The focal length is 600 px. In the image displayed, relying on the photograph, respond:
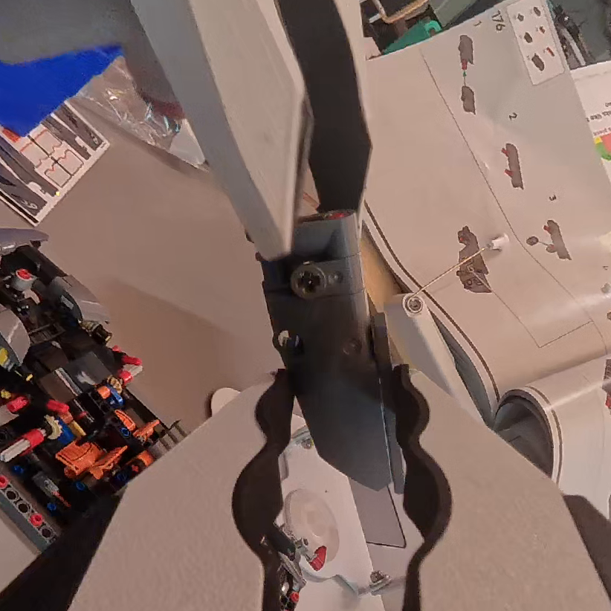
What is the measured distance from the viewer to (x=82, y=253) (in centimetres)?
44.7

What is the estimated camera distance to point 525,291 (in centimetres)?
39.0

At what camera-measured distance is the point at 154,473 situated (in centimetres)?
9.6

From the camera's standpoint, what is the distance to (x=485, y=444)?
3.96 inches

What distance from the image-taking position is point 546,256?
0.41 m

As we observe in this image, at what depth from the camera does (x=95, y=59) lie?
1.398 ft

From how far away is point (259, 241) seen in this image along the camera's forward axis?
0.370ft

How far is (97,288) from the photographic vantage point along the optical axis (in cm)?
43.8

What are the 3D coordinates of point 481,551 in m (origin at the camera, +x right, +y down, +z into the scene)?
(0.025, 0.034, 0.076)

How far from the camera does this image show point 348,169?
13.9 cm
